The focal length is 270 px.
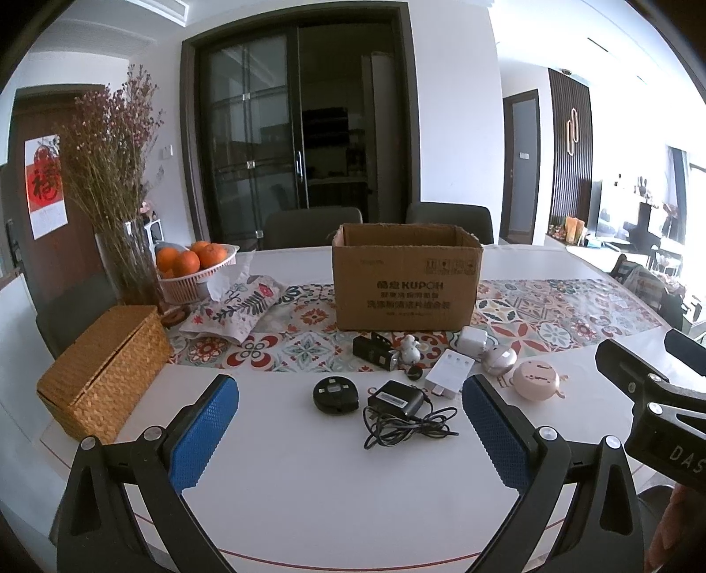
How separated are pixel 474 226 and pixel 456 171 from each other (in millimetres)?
707

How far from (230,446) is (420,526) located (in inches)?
8.89

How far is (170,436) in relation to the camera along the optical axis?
0.062 m

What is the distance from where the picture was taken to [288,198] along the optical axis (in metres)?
1.685

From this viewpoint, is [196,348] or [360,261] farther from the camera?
[196,348]

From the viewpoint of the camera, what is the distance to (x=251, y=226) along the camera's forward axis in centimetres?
178.9

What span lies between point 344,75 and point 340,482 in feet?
6.709

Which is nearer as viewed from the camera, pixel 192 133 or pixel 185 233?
pixel 192 133

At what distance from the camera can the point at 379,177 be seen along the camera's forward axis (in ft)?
5.635

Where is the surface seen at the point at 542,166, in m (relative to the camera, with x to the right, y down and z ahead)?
(2.134, -1.478, 2.176)

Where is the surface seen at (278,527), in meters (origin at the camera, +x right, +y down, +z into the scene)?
(-0.067, 0.214, 0.180)

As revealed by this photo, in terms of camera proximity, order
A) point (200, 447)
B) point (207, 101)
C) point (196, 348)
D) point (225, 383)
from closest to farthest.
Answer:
point (200, 447) < point (225, 383) < point (196, 348) < point (207, 101)

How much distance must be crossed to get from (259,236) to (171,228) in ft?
2.306

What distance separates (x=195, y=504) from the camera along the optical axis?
189mm

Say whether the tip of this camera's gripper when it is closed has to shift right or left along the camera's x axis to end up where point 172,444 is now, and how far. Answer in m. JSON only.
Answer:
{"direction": "left", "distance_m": 0.052}

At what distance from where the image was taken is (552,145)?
1897mm

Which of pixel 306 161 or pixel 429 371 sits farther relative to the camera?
pixel 306 161

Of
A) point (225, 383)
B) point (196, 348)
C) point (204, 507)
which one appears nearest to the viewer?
point (225, 383)

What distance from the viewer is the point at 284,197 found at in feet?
5.523

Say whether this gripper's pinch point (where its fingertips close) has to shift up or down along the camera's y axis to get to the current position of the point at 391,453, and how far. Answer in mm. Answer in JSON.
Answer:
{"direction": "down", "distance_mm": 131}

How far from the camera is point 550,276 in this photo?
0.621 m

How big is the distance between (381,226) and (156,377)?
1.607 feet

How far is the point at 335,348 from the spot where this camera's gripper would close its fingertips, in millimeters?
297

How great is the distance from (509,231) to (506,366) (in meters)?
3.965

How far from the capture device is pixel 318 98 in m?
1.437

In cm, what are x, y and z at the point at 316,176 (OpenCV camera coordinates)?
(-23.3, -85.6, 174.3)

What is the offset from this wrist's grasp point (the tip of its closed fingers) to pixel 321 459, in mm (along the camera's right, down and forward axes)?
(-30, 137, 123)
